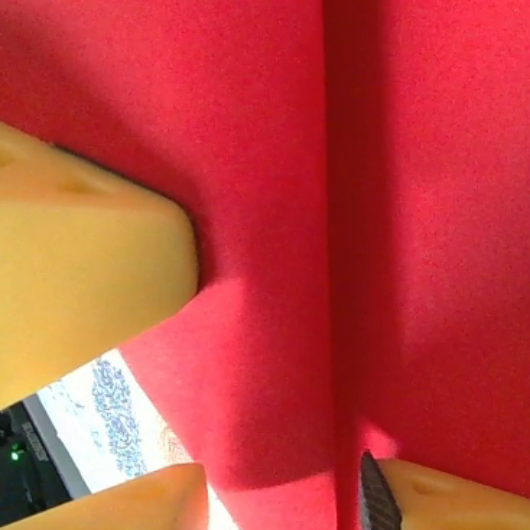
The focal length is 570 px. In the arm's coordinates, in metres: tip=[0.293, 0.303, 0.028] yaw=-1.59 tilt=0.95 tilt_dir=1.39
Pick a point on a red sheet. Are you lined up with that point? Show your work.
Red sheet: at (448, 286)
Going straight down, the gripper lands at: (309, 475)
Offset right in the picture ≈ 0.021 m
Offset up in the picture ≈ 0.038 m
Picture right, in the arm's axes = (cos(yaw), sin(yaw)) = (cos(-1.59), sin(-1.59)) = (-0.019, -1.000)
Picture up, in the arm's axes = (-sin(yaw), cos(yaw)) = (1.000, -0.019)
Move = offset right * picture right + offset up * picture up = 0.021 * (-0.019, -1.000) + 0.038 * (1.000, -0.019) = (0.038, -0.022) m
Goal = tip + move = (0.293, 0.303) + (0.038, -0.022) = (0.331, 0.281) m
Length of the move = sqrt(0.038^2 + (-0.022)^2) = 0.044 m
Lined up (within 0.02 m)? 0.044 >= 0.02, so no
